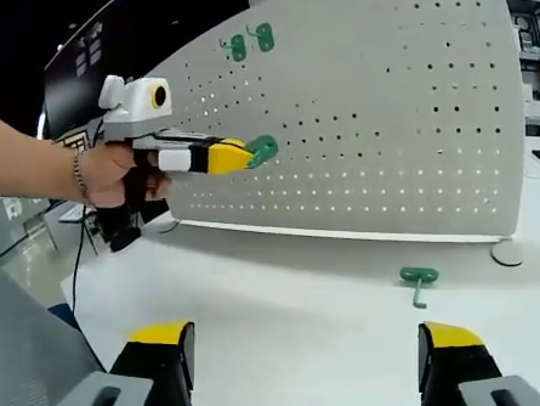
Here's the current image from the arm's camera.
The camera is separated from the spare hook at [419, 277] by 9in.
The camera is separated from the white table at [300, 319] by 10in.
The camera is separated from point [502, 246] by 9in.
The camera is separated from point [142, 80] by 9in.
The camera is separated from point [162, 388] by 2in.
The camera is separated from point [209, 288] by 14in.
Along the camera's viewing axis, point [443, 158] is 10in out.
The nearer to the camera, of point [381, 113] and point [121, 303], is point [381, 113].
